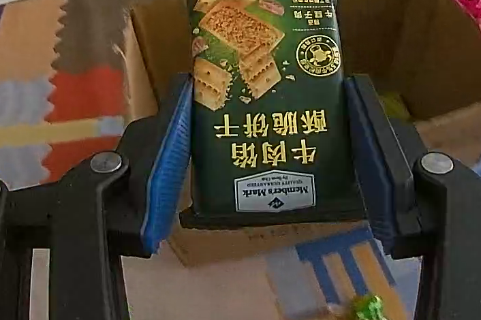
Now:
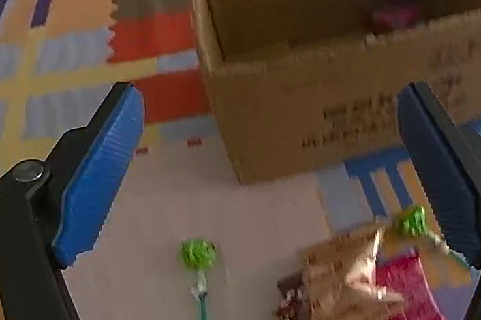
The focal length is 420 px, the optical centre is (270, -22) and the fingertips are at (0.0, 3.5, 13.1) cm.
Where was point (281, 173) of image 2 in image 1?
[227, 256]
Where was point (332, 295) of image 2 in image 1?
out of view
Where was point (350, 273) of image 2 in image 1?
out of view
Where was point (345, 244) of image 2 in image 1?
out of view
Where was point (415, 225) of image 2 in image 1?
[369, 315]
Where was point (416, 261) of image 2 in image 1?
out of view
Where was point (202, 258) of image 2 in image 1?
out of view
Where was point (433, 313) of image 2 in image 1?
out of view
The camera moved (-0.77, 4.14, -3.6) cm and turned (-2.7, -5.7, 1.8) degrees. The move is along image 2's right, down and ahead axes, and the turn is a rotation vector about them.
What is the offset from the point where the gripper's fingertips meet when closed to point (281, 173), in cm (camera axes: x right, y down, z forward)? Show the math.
Same point in image 1: (227, 256)
Lens distortion: too large to triangulate
Depth by eye ≈ 30.9 cm
Right of the camera ≈ 0.8 cm
Down from the camera ≈ 15.6 cm
From the fingertips = (right, down, depth) - fingertips = (0.8, 15.6, 30.9) - (0.0, 3.5, 13.1) = (0.8, 12.1, 17.8) cm
Between the fingers? no
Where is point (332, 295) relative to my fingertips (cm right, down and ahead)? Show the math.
Same point in image 1: out of view, so can't triangulate
Depth by eye ≈ 20.3 cm
Right of the camera ≈ 3.8 cm
Down from the camera ≈ 19.6 cm
From the fingertips = (right, down, depth) - fingertips = (3.8, 19.6, 20.3) - (0.0, 3.5, 13.1) = (3.8, 16.1, 7.2) cm
Between the fingers? no
